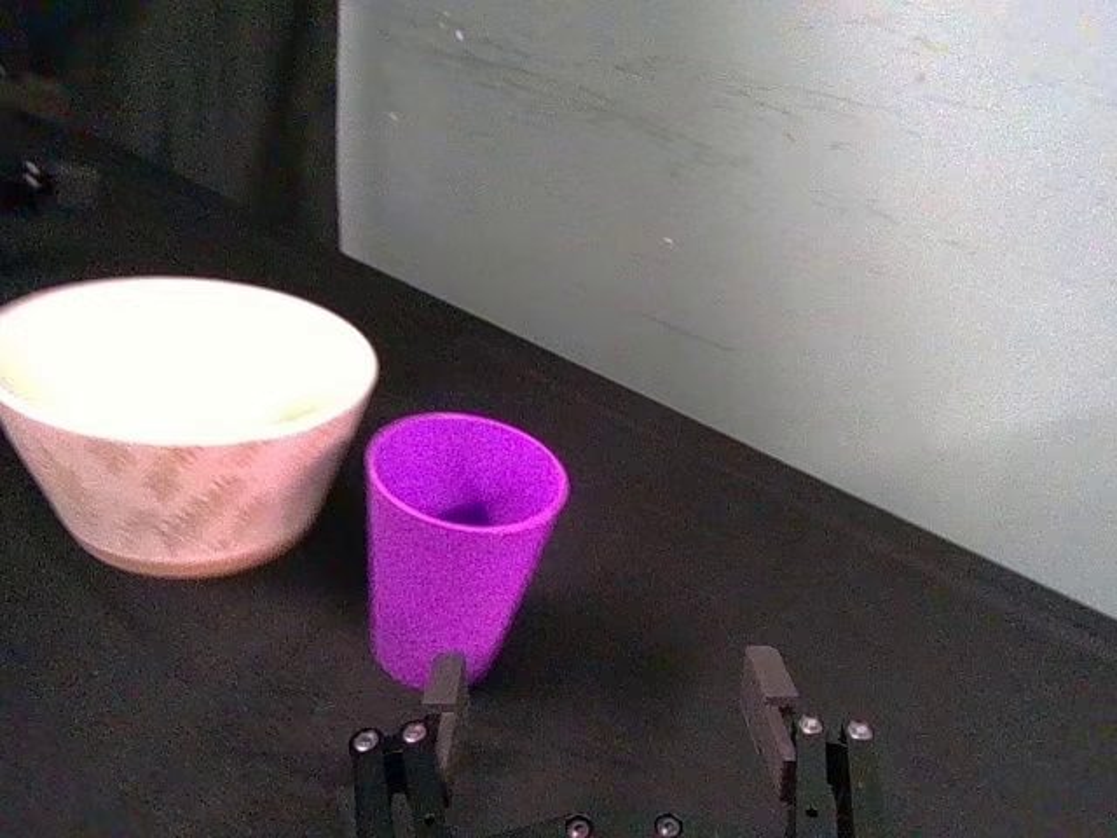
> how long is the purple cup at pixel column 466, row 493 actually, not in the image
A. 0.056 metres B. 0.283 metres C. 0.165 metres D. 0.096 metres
D
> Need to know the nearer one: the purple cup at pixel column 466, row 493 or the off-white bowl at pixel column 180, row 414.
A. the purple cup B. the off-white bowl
A
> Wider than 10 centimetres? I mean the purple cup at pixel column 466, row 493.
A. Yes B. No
B
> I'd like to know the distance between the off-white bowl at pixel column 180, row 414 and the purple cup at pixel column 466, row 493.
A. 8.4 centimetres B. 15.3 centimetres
B
